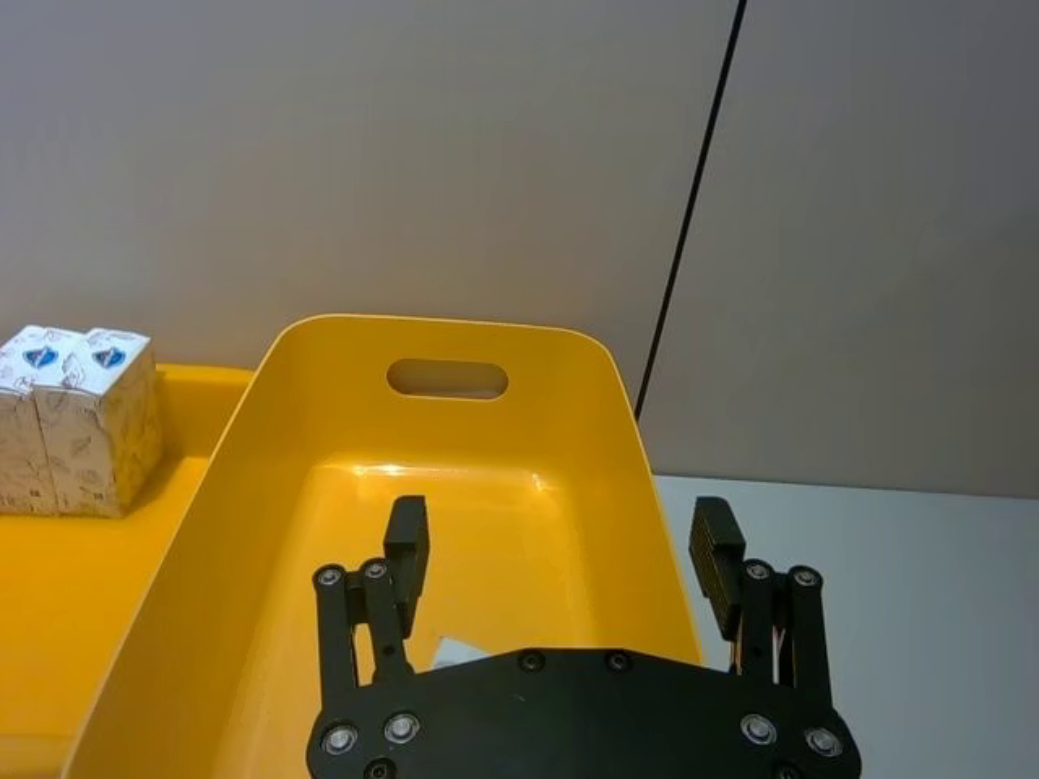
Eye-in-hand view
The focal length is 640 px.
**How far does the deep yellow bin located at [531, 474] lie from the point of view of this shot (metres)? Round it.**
roughly 0.46 metres

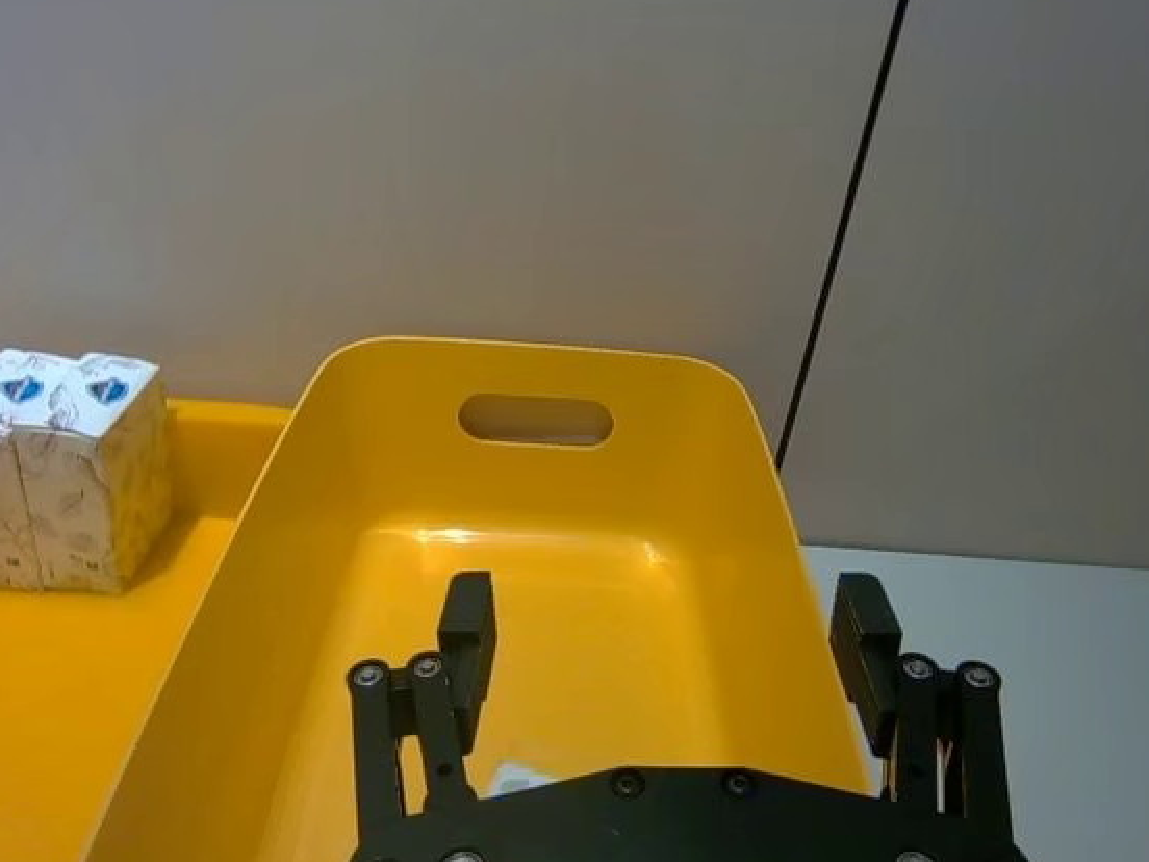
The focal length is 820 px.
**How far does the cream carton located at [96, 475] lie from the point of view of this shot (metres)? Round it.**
roughly 0.35 metres

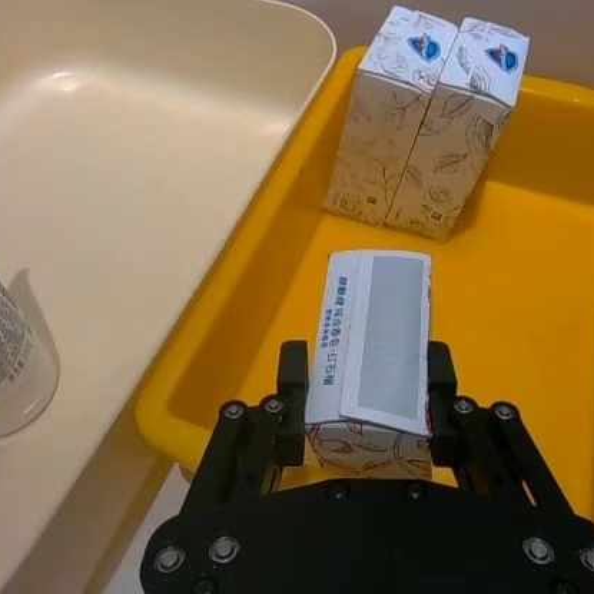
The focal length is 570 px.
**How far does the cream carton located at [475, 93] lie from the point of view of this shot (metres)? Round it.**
roughly 0.24 metres

